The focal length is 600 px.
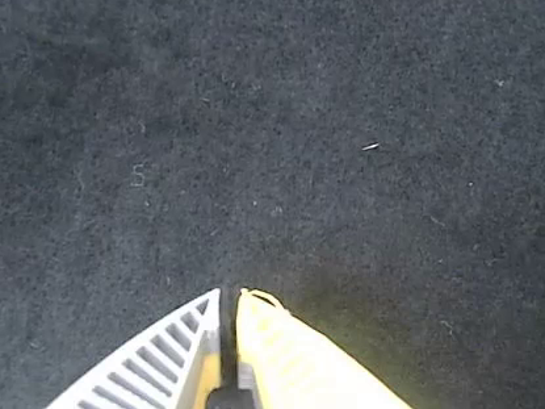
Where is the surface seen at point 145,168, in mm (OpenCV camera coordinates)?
(-34, -10, 160)

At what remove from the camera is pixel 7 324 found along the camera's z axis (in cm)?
15.1

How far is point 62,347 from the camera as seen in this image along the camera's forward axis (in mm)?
150

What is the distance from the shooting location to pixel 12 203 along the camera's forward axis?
157mm

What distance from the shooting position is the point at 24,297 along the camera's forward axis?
0.499 feet

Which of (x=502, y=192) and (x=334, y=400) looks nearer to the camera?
(x=334, y=400)

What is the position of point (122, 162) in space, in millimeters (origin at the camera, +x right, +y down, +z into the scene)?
(-40, -11, 160)

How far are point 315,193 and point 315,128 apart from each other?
0.060ft

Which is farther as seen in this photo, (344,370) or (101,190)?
(101,190)

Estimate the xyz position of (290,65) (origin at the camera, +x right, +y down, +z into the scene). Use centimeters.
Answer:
(0.5, -3.9, 16.7)

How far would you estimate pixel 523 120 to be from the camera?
6.56 inches

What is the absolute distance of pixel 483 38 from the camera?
17.1 cm

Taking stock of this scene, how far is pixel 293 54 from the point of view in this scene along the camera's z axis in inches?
6.60

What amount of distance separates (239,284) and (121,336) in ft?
0.11

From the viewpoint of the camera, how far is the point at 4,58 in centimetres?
16.4

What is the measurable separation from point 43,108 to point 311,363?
0.340ft

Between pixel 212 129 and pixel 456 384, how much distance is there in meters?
0.09

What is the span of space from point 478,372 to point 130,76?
0.12 meters

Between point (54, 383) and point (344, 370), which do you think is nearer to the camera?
point (344, 370)

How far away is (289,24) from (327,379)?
105mm

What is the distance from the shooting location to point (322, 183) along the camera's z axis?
161 mm
